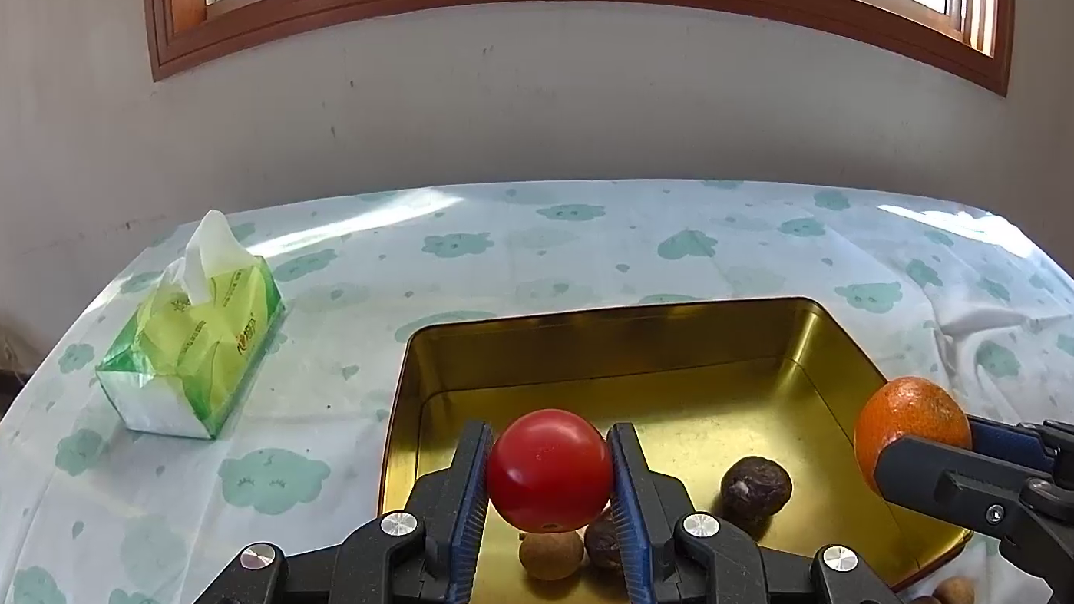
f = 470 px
In the real world, how wide is the red tomato? In millimetres, please. A rough figure will do.
=> 29 millimeters
Give the pixel coordinates of a dark wrinkled fruit.
=> column 756, row 486
Find a tan round fruit. Give the pixel, then the depth in millimetres.
=> column 553, row 553, 167 millimeters
